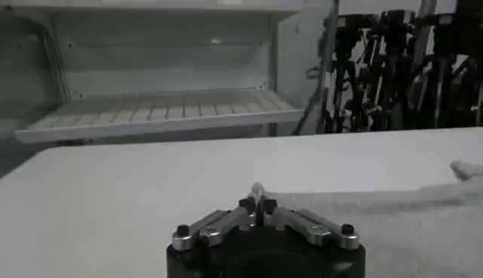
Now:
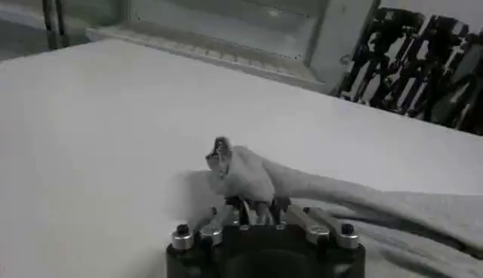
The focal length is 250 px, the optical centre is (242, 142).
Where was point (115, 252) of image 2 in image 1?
out of view
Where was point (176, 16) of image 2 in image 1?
[122, 81]
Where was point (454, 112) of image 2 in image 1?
[429, 95]
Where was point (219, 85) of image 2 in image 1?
[204, 186]
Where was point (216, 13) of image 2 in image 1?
[165, 65]
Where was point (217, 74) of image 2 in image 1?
[195, 162]
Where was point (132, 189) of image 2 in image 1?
out of view
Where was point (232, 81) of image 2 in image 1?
[217, 169]
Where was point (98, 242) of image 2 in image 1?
out of view
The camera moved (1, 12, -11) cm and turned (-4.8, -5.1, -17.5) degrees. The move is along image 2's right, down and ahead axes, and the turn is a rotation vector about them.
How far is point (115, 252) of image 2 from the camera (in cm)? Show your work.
Match in image 1: out of view, so can't triangulate
Estimated depth ~ 15.8 cm
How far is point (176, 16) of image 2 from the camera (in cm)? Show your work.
Match in image 1: (122, 81)
Lens distortion: small
With the camera's turn undone = (122, 81) rotated by (4.8, 5.1, 17.5) degrees = (171, 31)
Parallax in y = 31 - 16 = 15 px
Pixels from centre = 31 - 142 = -111 px
Depth = (focal length * move down - pixels from centre * move ahead) / parallax = (250 * 12 - (-111) * (-11)) / 15 = (3000 - 1221) / 15 = 1779 / 15 = 118.6 cm
